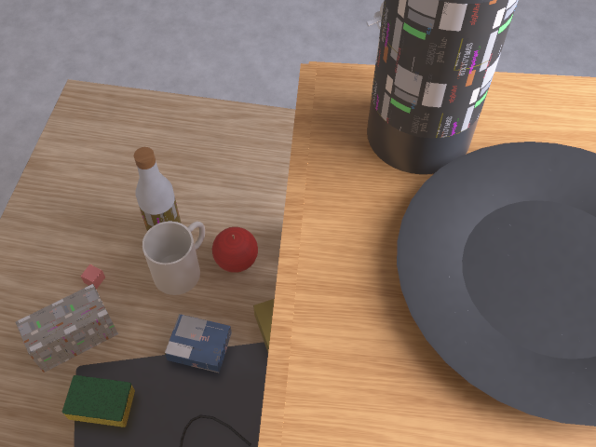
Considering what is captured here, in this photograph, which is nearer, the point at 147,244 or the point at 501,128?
the point at 501,128

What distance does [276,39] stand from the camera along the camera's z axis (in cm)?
269.0

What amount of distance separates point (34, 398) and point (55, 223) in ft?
1.056

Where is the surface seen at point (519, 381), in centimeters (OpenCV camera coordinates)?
(12.6, 9.0, 40.7)

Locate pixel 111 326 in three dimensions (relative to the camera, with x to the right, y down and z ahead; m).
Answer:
(-0.295, 0.162, 1.104)

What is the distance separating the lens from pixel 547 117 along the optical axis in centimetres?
53.2

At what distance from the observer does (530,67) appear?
2613 mm

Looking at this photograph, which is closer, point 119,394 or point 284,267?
point 284,267

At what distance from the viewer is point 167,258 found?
3.965 feet

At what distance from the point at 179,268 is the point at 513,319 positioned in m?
0.745

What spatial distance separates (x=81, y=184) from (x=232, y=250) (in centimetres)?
35.2

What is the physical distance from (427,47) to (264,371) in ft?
2.561

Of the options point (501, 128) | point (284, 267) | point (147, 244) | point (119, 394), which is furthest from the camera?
point (147, 244)

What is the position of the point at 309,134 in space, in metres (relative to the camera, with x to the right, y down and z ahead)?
(0.009, -0.066, 0.521)

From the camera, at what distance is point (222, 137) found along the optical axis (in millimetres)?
1362

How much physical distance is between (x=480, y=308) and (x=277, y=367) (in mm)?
132

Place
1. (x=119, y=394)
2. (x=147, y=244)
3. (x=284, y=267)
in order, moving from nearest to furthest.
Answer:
1. (x=284, y=267)
2. (x=119, y=394)
3. (x=147, y=244)

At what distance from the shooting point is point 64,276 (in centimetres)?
119.3

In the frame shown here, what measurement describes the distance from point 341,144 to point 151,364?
0.703 metres

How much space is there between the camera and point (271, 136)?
1.364 meters

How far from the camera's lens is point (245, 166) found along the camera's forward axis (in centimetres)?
132.4

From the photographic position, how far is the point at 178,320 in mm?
1114
